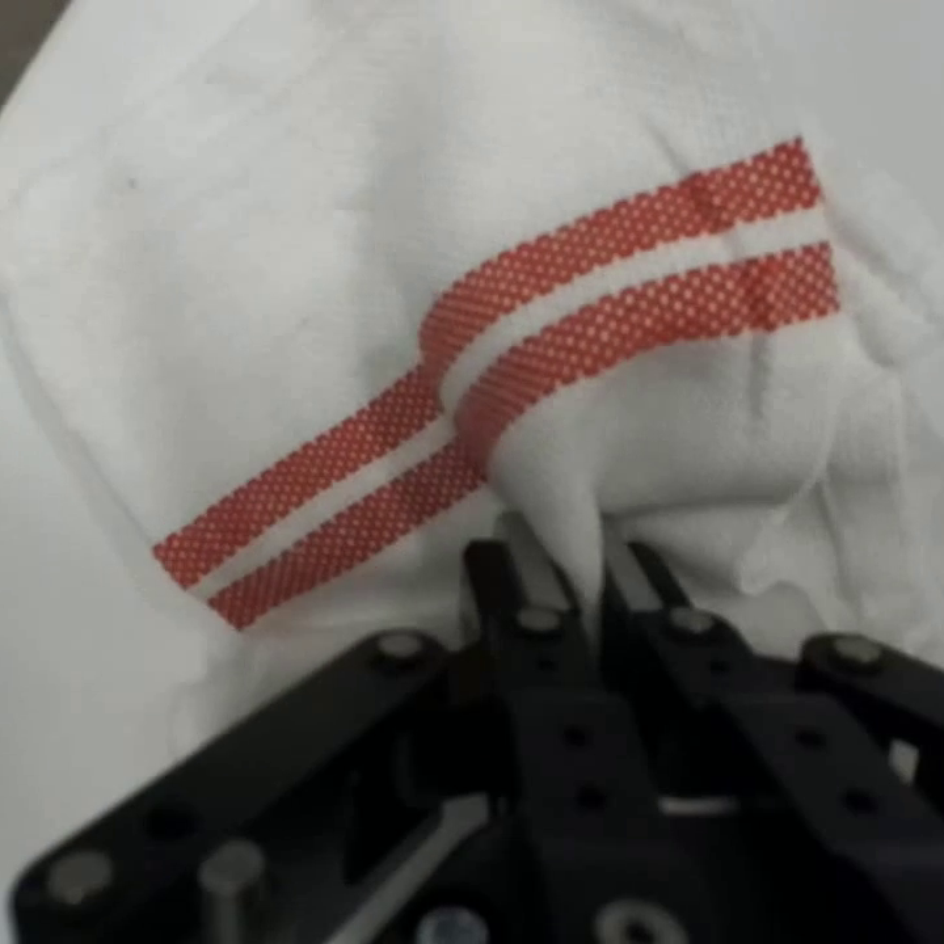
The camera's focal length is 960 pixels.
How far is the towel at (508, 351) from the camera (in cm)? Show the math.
Real size: about 16.9 cm
Edge pixels: (16, 351), (927, 351)
Size in the image = 927 - 16 = 911 px
Depth = focal length * real size / size in the image = 960 * 16.9 / 911 = 17.8 cm
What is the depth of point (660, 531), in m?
0.17
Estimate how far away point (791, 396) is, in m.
0.16
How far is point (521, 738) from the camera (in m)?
0.10
